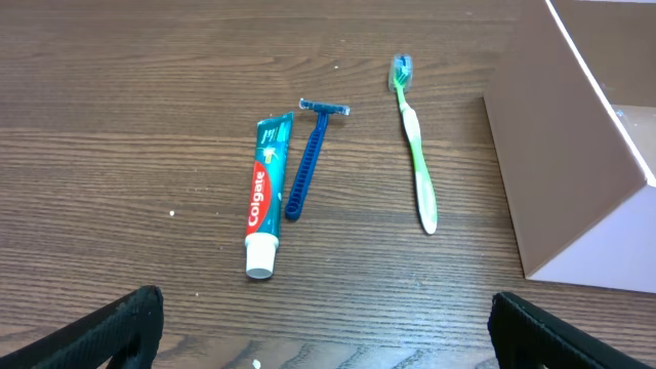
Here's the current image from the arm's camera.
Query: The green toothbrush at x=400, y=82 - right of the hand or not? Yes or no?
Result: yes
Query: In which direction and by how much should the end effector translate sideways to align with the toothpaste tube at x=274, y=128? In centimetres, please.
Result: That's 4.4 centimetres to the left.
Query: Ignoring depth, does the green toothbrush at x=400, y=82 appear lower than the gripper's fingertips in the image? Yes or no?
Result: No.
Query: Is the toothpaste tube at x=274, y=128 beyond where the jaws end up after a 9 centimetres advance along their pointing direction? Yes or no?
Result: yes
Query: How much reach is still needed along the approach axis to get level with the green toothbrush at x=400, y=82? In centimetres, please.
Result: Something like 25.1 centimetres.
